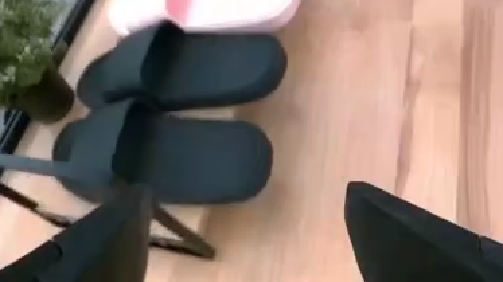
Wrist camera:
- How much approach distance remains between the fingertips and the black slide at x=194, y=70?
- about 13.4 in
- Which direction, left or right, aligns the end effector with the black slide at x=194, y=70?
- left
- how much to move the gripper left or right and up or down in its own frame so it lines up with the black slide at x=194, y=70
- left: 0.9 in; down: 1.9 in
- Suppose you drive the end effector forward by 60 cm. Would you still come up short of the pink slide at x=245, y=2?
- no
